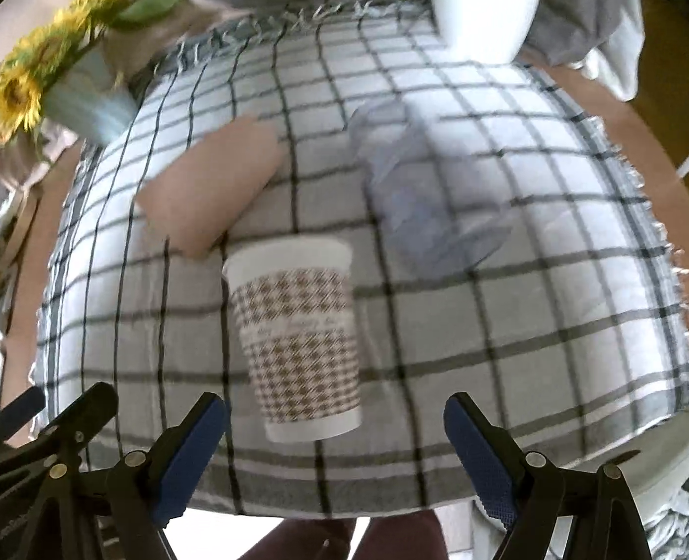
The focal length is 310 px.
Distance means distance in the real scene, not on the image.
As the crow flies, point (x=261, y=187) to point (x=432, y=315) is 0.156m.
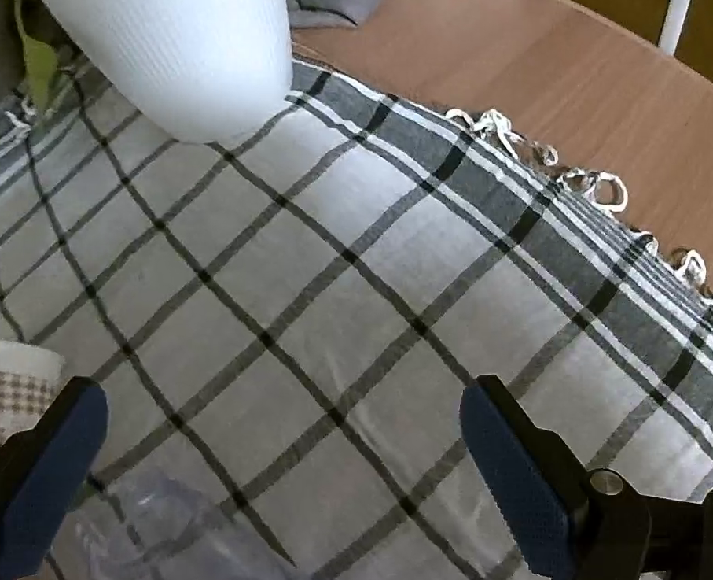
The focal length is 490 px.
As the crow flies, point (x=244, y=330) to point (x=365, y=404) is 0.072m.
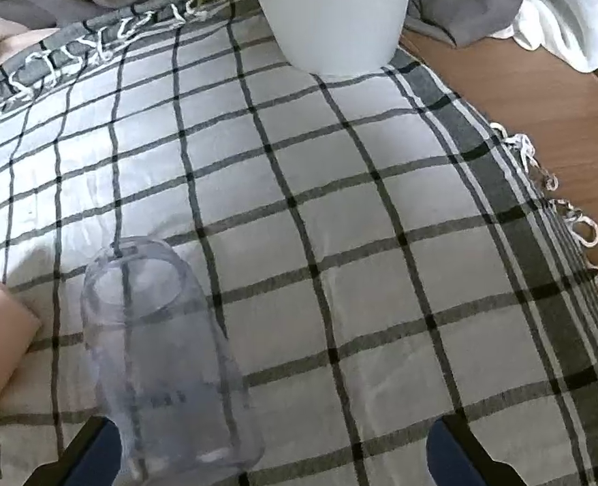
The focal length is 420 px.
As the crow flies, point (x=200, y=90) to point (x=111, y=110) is 0.092m.
